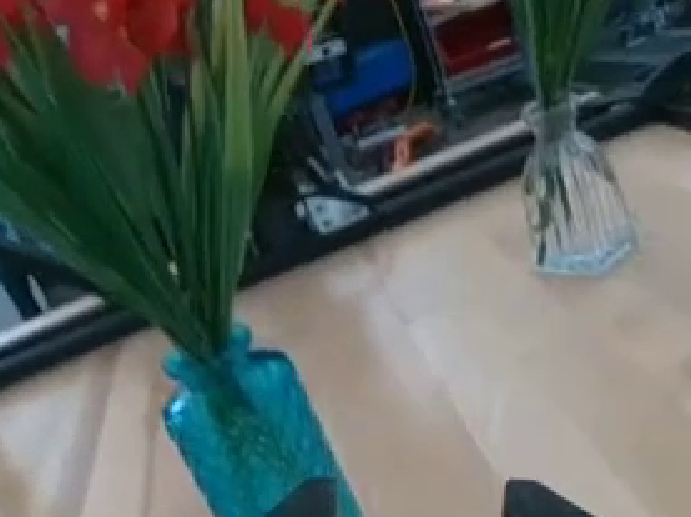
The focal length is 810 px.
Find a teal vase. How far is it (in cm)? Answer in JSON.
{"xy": [238, 413], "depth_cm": 28.5}
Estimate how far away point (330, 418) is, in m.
0.49
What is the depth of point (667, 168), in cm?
64.1
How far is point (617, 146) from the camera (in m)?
0.73
